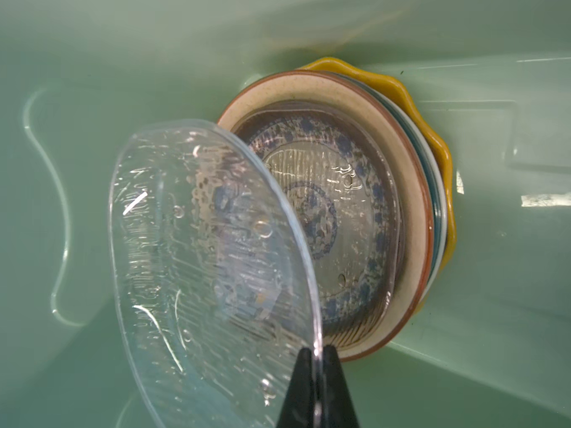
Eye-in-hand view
<question>Can you tell if the spot at pixel (237,390) is more than 30 cm away from the camera? Write 1 for yes and 0 for no.</question>
<answer>0</answer>
<question>Depth estimate for the spot at pixel (380,76), please.</question>
<answer>The z-distance from the camera to the spot at pixel (380,76) is 17.0 cm.</answer>
<question>What's the 3D distance the spot at pixel (470,114) to the spot at pixel (54,236)?</question>
<answer>The 3D distance between the spot at pixel (470,114) and the spot at pixel (54,236) comes to 26.3 cm.</answer>
